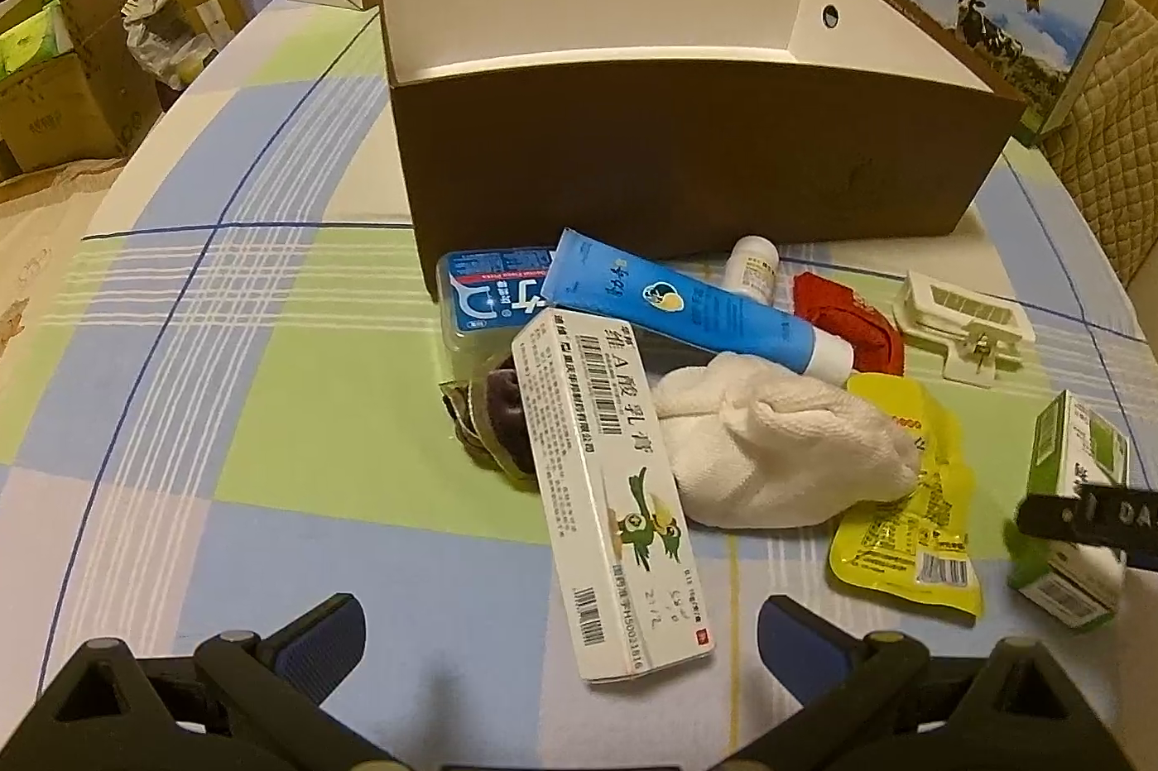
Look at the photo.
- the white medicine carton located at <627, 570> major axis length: 12.1 centimetres
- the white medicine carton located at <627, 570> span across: 4.4 centimetres
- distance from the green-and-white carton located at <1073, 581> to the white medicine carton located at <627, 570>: 19.8 centimetres
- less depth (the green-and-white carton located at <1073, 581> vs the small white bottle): the green-and-white carton
